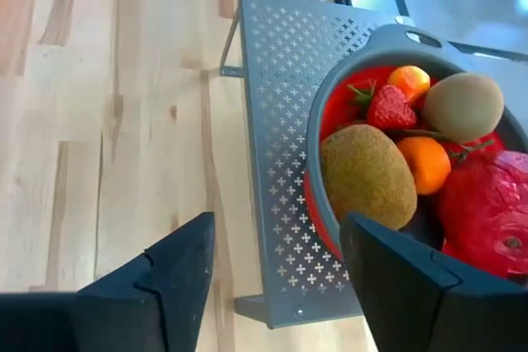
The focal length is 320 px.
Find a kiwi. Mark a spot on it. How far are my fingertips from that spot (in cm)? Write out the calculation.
Where the fingertips would meet: at (285, 228), depth ≈ 10.9 cm
Kiwi: at (463, 106), depth ≈ 21.6 cm
Forward = object depth − fingertip depth = 21.6 − 10.9 = 10.7 cm
Right of the fingertips ≈ 13.3 cm
Down from the fingertips ≈ -6.5 cm
Distance = √(forward² + right² + down²) = √(10.7² + 13.3² + (-6.5)²) = 18.3 cm
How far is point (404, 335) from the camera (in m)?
0.070
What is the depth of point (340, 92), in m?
0.238
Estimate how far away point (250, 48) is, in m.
0.304
